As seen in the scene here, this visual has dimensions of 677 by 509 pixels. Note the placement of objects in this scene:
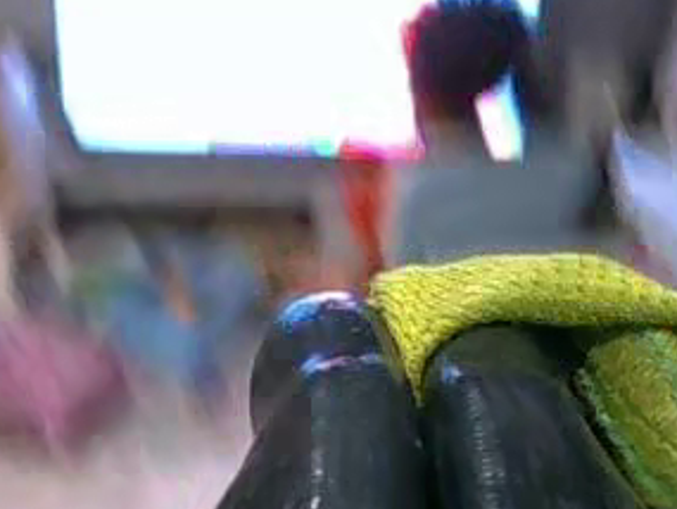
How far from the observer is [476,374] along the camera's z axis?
74 mm

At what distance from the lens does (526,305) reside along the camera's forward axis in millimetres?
85

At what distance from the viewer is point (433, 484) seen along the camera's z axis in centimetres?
6.9

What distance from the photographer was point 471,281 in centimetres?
8.8

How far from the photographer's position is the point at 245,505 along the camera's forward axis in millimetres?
68

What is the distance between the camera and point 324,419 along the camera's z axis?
70 mm

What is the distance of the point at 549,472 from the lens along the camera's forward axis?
0.206 ft

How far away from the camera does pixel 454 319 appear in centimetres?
8.4

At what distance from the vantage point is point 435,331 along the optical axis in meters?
0.083
